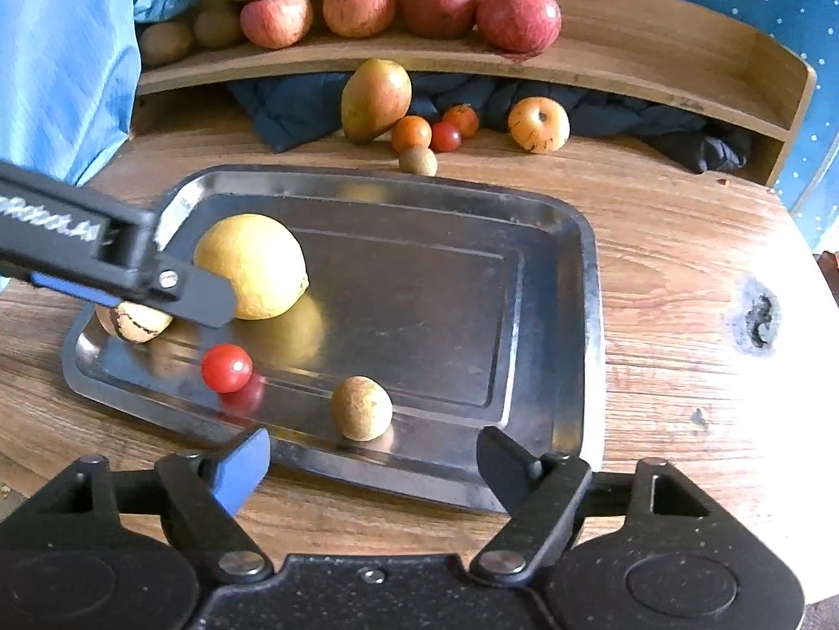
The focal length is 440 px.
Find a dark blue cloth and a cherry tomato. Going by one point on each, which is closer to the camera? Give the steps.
Dark blue cloth: at (293, 112), depth ~ 34.1 cm
Cherry tomato: at (227, 364), depth ~ 20.8 cm
Compare the depths: 20.8 < 34.1
Closer: cherry tomato
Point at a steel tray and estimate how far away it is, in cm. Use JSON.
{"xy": [458, 295], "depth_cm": 24.3}
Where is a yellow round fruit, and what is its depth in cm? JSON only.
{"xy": [247, 249], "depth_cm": 21.1}
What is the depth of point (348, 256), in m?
0.27
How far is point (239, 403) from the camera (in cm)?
21.5
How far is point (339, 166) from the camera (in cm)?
32.7
